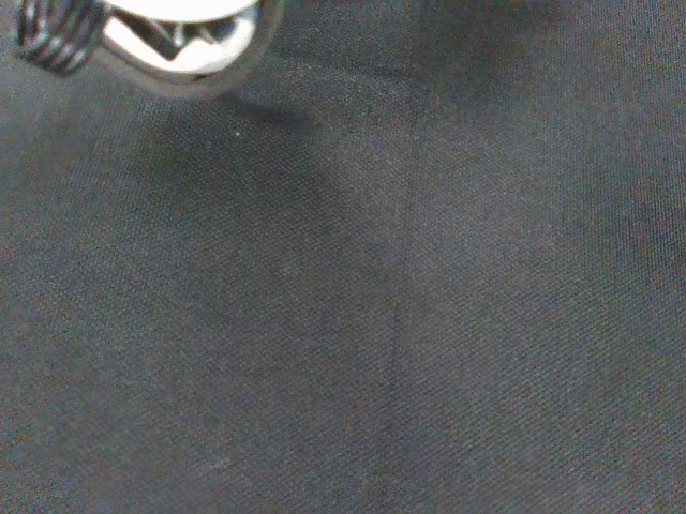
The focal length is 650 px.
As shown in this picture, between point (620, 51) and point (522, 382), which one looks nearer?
point (522, 382)

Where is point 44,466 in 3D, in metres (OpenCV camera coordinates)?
(-0.048, 0.034, 0.106)

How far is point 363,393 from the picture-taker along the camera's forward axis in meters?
0.117

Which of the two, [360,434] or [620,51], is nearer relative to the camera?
[360,434]

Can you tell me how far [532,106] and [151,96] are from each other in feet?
0.266

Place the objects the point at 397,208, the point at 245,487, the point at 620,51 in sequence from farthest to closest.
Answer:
the point at 620,51 → the point at 397,208 → the point at 245,487

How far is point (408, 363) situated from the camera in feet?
0.392

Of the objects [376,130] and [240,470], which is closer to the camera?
[240,470]

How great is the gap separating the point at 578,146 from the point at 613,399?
0.179 feet

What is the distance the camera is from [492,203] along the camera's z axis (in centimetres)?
13.4

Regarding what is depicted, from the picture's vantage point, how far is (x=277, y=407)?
0.114 m

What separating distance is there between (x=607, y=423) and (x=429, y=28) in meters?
0.092

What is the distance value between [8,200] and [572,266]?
10.9 centimetres

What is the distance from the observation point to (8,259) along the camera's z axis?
4.65 inches

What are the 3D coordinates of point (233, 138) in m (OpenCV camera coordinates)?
(-0.023, -0.024, 0.133)

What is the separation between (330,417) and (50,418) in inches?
1.82

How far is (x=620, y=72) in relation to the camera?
0.497 feet

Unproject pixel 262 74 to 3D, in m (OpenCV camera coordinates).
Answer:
(-0.018, -0.039, 0.140)

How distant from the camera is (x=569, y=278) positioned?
0.130 meters

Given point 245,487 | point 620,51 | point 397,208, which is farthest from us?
point 620,51

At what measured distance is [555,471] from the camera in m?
0.115

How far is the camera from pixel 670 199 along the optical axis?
0.459 feet

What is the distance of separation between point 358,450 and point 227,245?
4.5 centimetres
